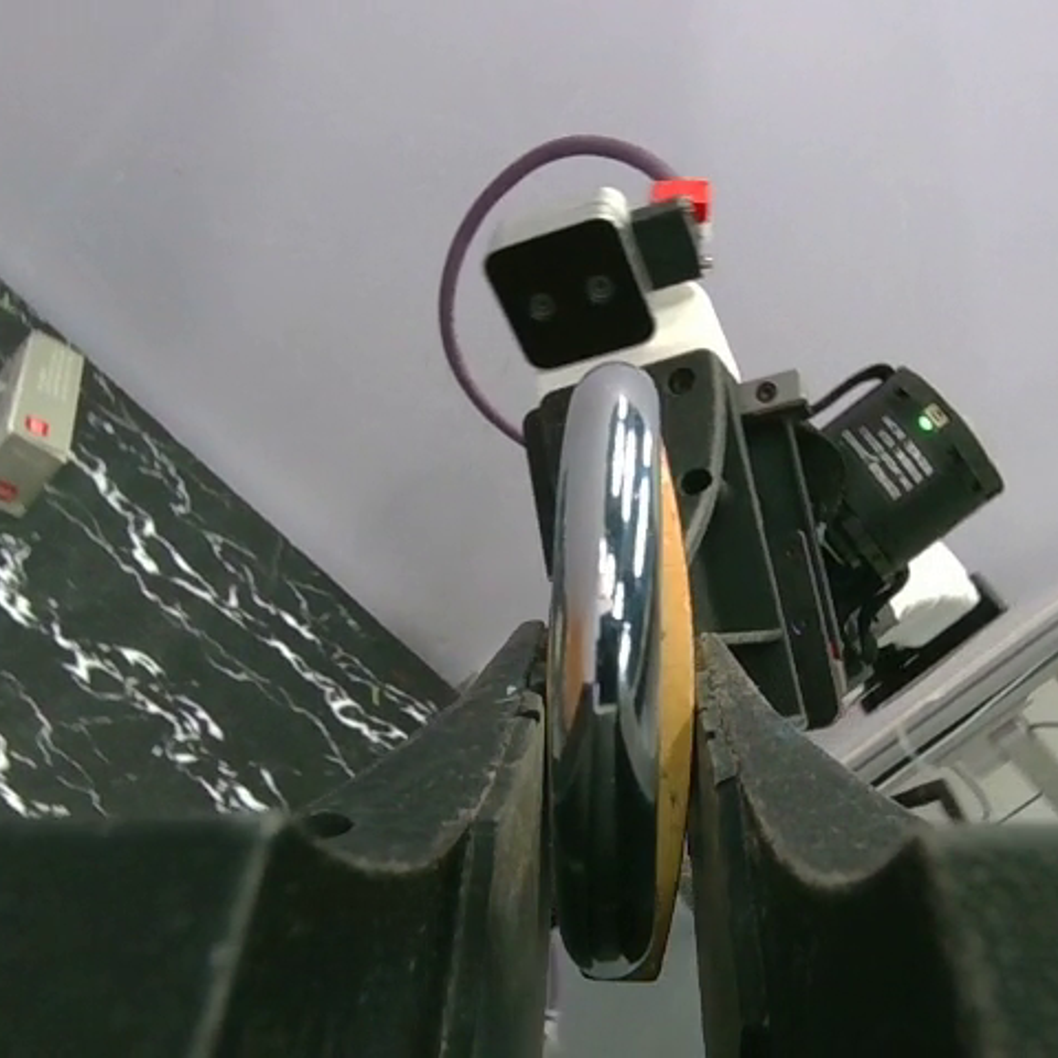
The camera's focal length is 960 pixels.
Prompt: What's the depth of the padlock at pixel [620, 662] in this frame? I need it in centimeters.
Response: 10.8

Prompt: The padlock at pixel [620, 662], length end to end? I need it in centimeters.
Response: 7.5

